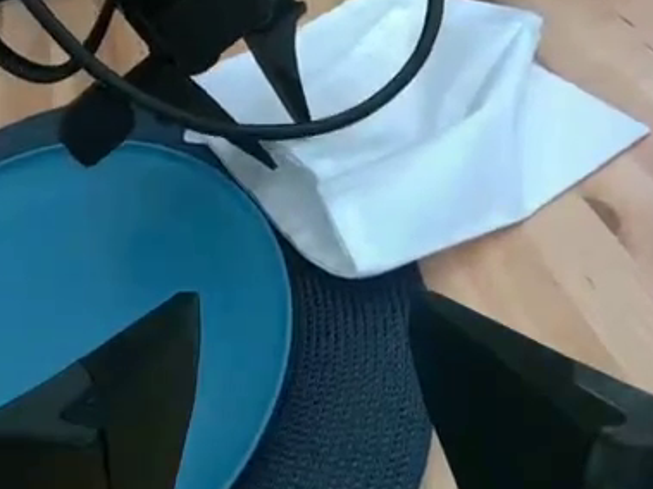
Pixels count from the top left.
Q1. How far forward until the jaws are level with the blue plate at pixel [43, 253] in inches?
A1. 8.6 inches

Q2. left/right distance from the fingertips to the blue plate
In inches, please.
A2. 5.5 inches left

